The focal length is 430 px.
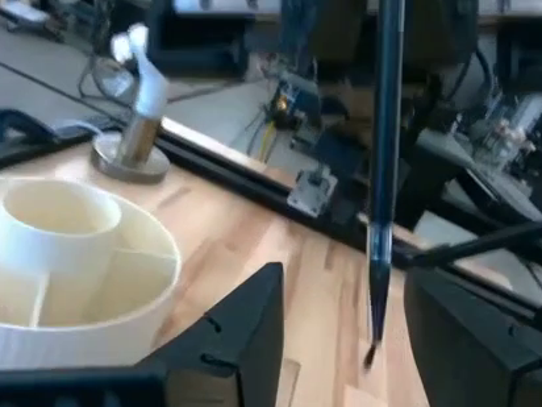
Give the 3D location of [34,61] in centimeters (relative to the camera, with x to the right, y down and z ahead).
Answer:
(-169.6, -102.6, 324.3)

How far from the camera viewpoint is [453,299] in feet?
0.265

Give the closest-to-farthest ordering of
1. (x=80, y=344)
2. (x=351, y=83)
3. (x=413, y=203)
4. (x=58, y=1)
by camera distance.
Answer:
(x=351, y=83), (x=80, y=344), (x=413, y=203), (x=58, y=1)

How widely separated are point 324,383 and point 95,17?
4229 millimetres

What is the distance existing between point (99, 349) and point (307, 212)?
43.1 centimetres

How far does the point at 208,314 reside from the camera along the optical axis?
78 mm

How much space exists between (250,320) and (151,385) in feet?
0.127

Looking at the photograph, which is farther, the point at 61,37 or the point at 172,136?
the point at 61,37

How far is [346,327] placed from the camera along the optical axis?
449mm

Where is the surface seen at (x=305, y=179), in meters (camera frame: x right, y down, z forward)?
(0.062, -0.041, 0.742)

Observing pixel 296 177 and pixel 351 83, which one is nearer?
pixel 351 83

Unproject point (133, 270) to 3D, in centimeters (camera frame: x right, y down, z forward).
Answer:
(-8.8, 4.3, 28.3)

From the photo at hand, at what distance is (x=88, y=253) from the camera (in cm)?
24.7

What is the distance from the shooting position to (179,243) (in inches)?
18.68

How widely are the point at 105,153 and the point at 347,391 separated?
1.315 ft

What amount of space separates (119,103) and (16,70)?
0.661 metres

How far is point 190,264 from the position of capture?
0.450 m

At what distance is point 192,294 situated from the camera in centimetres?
40.9

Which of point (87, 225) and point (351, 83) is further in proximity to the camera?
point (87, 225)

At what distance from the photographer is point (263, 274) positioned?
0.098 meters

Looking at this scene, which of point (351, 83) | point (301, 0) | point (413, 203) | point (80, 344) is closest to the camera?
point (301, 0)

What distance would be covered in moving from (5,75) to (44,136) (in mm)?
2808

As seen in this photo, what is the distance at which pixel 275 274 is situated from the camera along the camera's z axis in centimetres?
9.8
